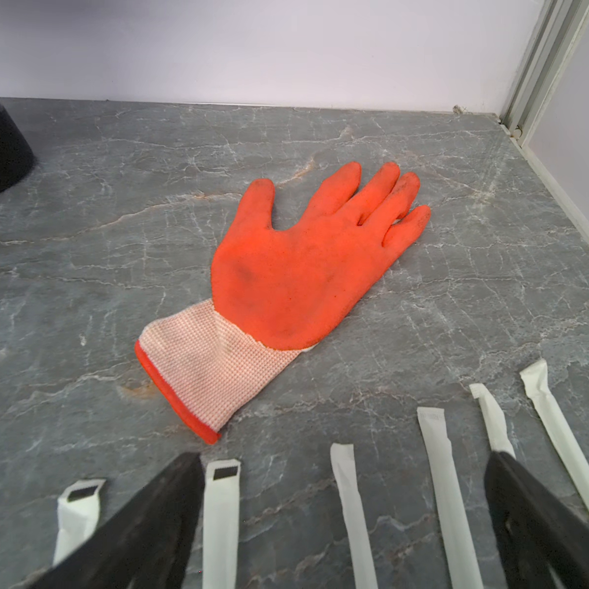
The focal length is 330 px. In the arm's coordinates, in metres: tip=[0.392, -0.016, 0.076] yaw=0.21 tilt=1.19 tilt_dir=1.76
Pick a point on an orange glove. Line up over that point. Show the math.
Orange glove: at (291, 279)
Where the gripper would land: (336, 515)
Offset right in the picture ≈ -0.030 m
Offset up in the picture ≈ 0.111 m
Picture right, in the arm's axes = (cos(yaw), sin(yaw)) = (cos(0.21), sin(0.21)) = (0.978, 0.208)
Picture up, in the arm's axes = (-sin(yaw), cos(yaw)) = (-0.208, 0.978)
Move = offset right × picture right + offset up × picture up = -0.030 × (0.978, 0.208) + 0.111 × (-0.208, 0.978) = (-0.052, 0.102) m
Goal = tip + move = (0.392, -0.016) + (-0.052, 0.102) = (0.340, 0.086) m
Distance to move = √((-0.052)² + 0.102²) = 0.114 m
Lined up already (within 0.02 m)? 0.114 ≥ 0.02, so no
